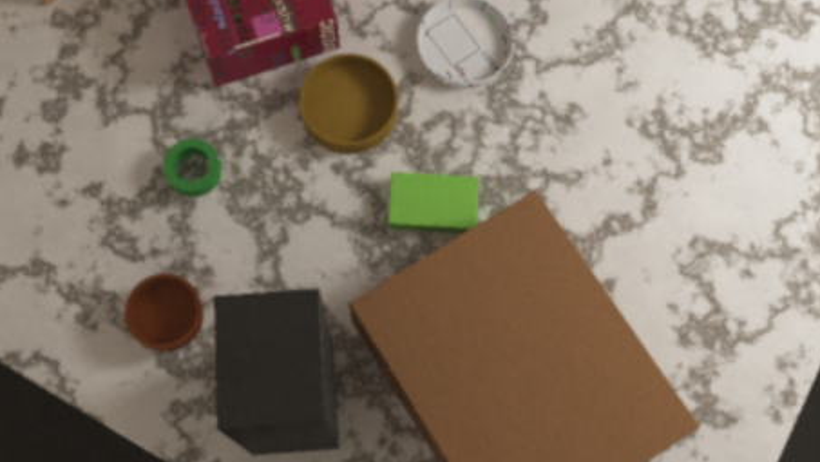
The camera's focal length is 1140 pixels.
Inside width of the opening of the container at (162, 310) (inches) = 2.2
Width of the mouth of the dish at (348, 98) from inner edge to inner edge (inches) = 3.2
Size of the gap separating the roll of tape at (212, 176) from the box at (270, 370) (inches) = 5.6
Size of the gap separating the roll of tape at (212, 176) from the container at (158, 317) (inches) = 3.0
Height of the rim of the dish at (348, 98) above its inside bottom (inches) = 0.8
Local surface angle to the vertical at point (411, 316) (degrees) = 90
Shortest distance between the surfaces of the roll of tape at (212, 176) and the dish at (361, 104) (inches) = 3.2
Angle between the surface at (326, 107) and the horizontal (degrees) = 0
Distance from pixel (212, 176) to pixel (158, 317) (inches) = 5.1
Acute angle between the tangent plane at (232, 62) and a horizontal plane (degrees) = 89
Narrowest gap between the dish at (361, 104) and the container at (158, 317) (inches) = 6.6
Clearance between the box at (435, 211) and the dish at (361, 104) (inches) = 1.3
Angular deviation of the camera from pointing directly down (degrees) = 16
